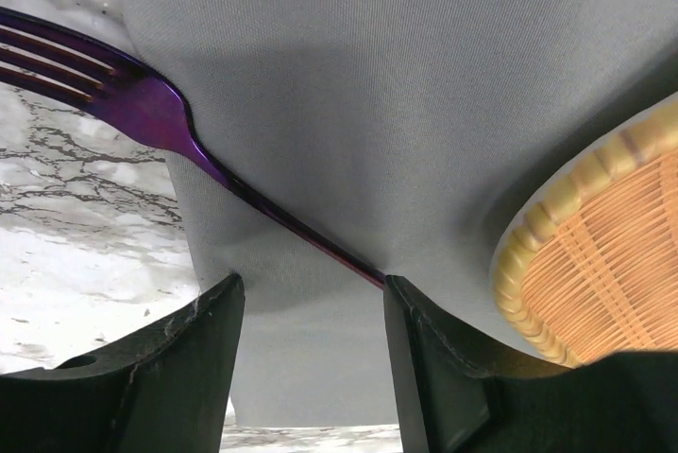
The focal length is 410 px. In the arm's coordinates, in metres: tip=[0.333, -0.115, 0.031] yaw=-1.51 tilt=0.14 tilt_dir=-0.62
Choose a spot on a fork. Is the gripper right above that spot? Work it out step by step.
Fork: pixel (107, 84)
Where the gripper would land: (313, 257)
Offset right in the picture: about -0.052 m
Offset up in the picture: about 0.070 m
Picture right, in the arm's axes = (cos(yaw), sin(yaw)) = (cos(-1.51), sin(-1.51)) = (0.061, -0.998)
Picture up, in the arm's axes = (-sin(yaw), cos(yaw)) = (0.998, 0.061)
Move = offset right * picture right + offset up * picture up = -0.052 * (0.061, -0.998) + 0.070 * (0.998, 0.061) = (0.067, 0.056) m
New position = tip + move = (0.333, -0.115) + (0.067, 0.056) = (0.400, -0.059) m
Distance to move = sqrt(0.067^2 + 0.056^2) = 0.087 m
Lined up (within 0.02 m)? 0.087 >= 0.02, so no
